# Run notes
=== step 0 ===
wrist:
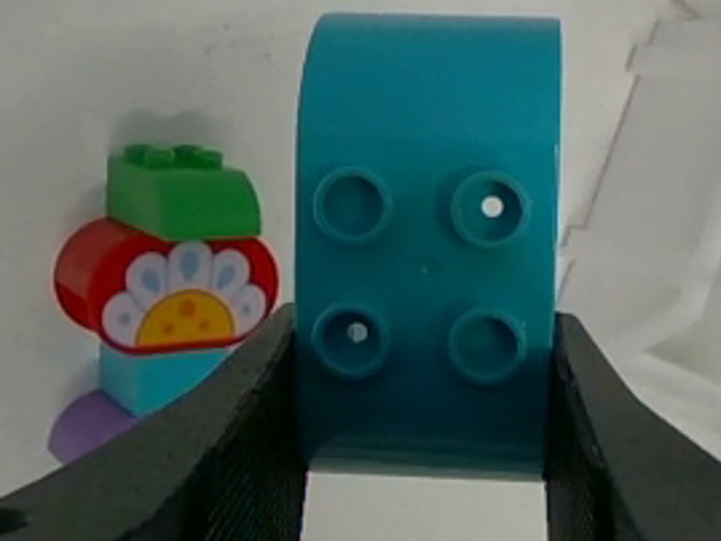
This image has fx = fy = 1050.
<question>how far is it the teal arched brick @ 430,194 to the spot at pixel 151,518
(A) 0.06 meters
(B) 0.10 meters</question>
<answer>A</answer>
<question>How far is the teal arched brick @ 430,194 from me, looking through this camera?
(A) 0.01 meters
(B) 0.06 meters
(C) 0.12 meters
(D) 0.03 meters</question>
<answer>C</answer>
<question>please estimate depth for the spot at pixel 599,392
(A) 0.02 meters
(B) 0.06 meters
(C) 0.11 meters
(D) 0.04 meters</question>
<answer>C</answer>
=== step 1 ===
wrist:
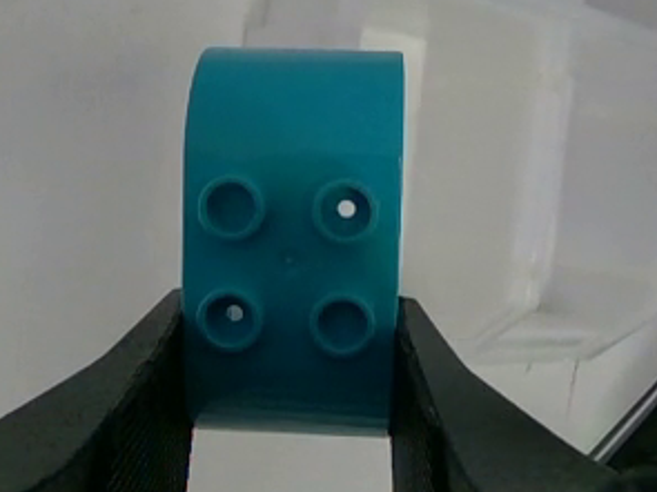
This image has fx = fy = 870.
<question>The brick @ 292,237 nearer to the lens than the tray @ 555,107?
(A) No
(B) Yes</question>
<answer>B</answer>
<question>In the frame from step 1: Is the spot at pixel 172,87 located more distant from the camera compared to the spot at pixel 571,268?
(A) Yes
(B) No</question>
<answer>B</answer>
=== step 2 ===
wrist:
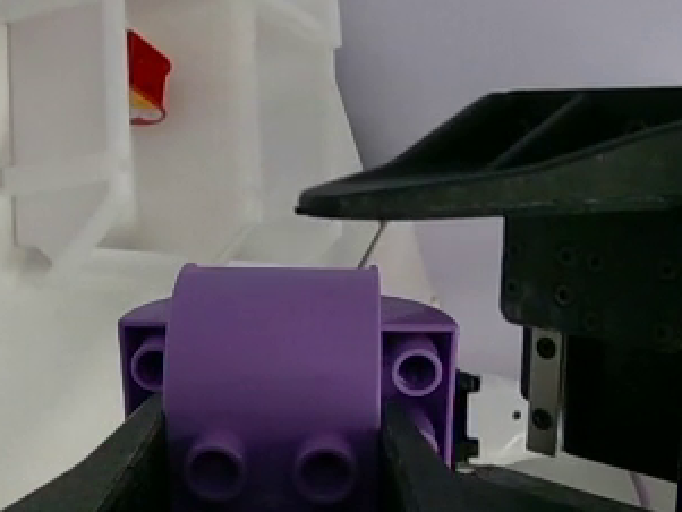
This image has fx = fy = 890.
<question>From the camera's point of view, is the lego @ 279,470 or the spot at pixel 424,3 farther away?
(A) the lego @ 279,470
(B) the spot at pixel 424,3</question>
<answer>B</answer>
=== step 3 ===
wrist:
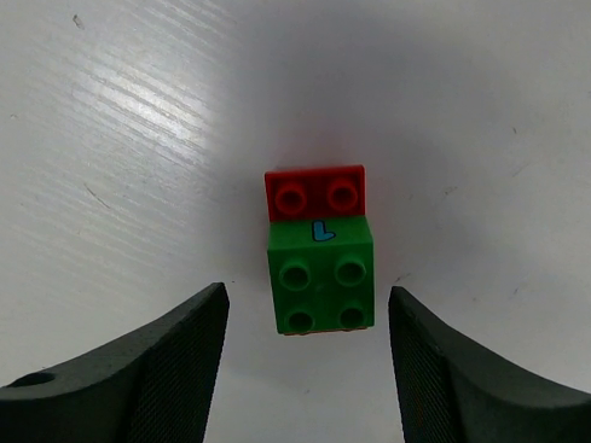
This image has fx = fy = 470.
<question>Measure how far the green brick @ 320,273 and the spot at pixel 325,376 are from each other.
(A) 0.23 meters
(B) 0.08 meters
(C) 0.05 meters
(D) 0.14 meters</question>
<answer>B</answer>
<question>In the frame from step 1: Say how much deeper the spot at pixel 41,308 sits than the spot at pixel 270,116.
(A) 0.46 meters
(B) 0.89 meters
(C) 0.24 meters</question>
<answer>C</answer>
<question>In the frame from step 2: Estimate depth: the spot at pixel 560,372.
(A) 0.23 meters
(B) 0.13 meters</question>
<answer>A</answer>
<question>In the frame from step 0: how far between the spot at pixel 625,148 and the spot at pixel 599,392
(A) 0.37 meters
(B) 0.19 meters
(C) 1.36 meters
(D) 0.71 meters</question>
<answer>A</answer>
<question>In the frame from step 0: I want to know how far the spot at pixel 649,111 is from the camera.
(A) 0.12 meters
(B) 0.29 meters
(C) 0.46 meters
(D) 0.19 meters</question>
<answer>C</answer>
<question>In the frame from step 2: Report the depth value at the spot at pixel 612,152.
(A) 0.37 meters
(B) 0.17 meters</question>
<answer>B</answer>
